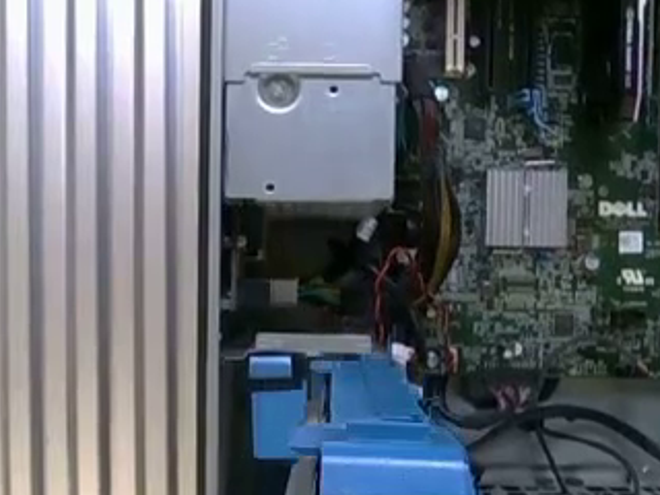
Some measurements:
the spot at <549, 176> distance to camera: 44.8 centimeters
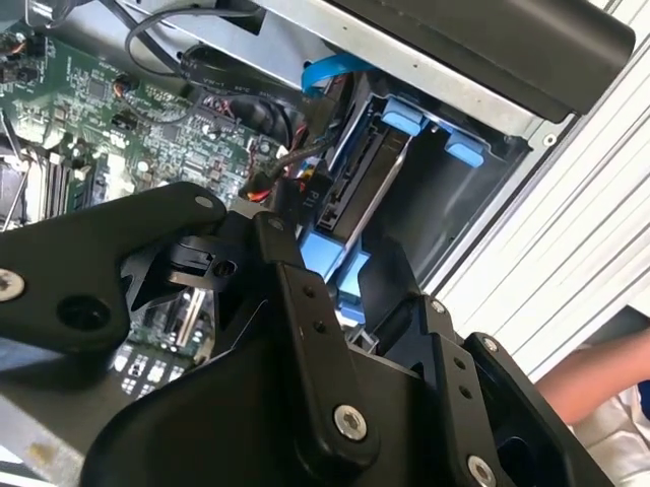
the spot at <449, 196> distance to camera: 22.4 centimeters
